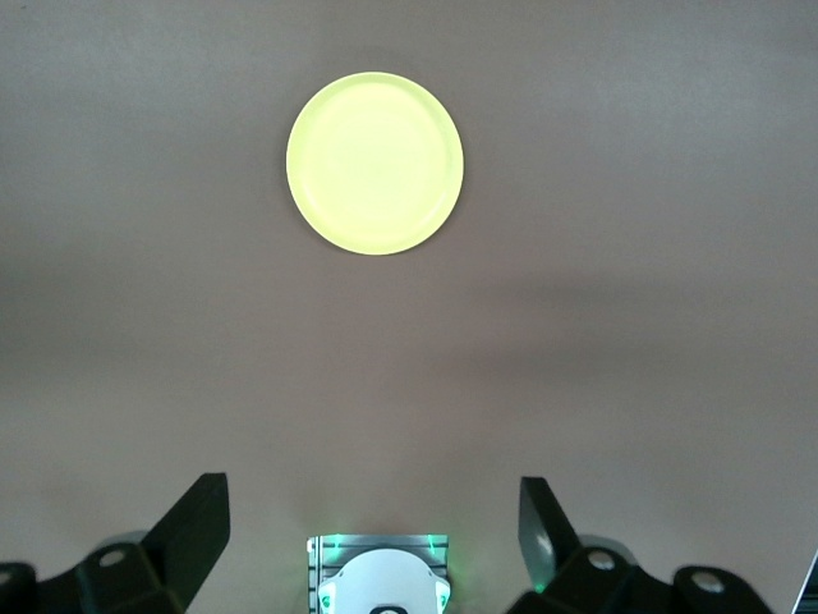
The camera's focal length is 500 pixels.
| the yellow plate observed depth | 52.2 cm. |
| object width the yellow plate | 18.5 cm. |
